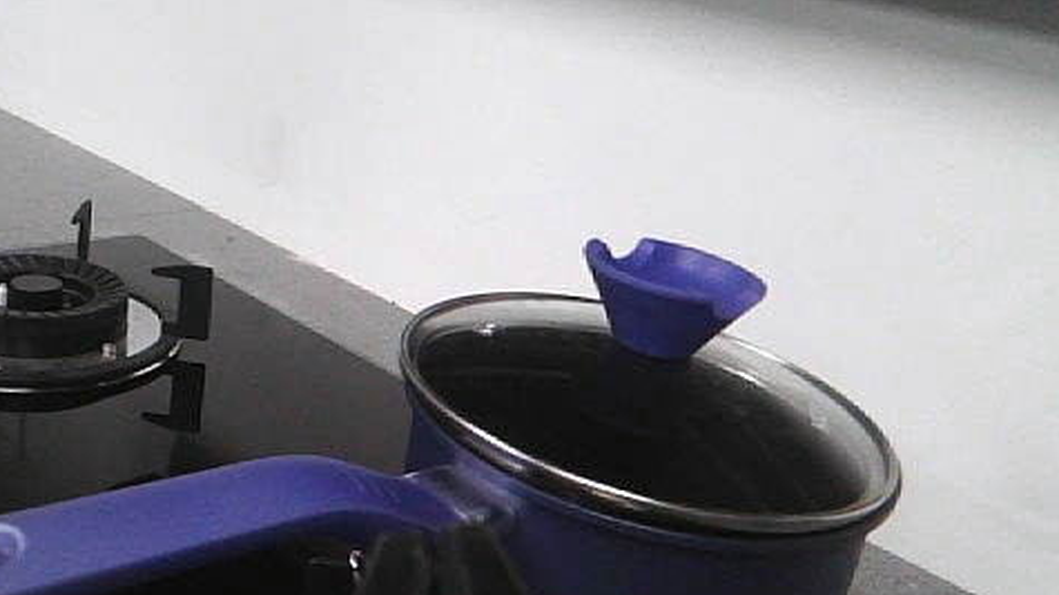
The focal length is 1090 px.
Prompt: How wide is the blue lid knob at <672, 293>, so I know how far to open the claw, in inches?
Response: 2.1 inches

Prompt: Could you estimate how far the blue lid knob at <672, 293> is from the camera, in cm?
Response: 34.6 centimetres

